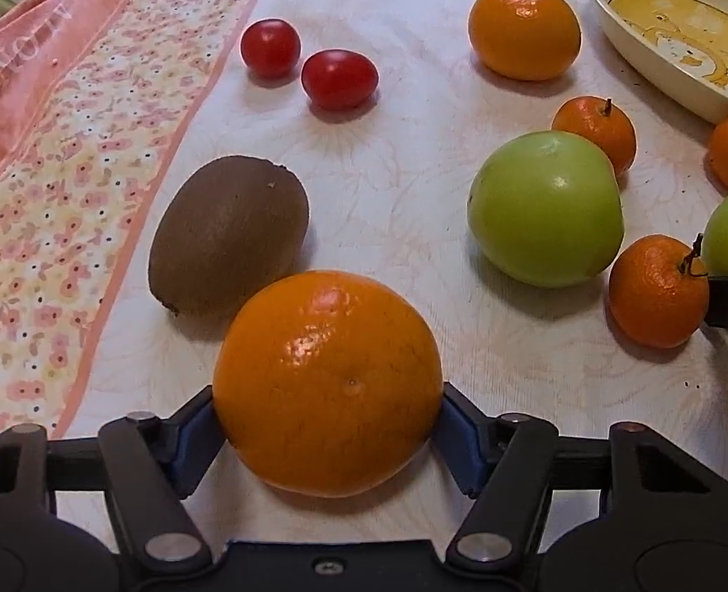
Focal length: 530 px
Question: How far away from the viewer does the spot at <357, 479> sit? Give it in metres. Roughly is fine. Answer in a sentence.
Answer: Seen from the camera, the spot at <357, 479> lies at a depth of 0.12 m.

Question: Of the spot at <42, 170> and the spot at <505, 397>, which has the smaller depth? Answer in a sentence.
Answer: Out of the spot at <42, 170> and the spot at <505, 397>, closest to the camera is the spot at <505, 397>.

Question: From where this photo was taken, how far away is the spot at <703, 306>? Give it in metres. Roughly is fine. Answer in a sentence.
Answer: The z-distance from the camera to the spot at <703, 306> is 0.15 m.

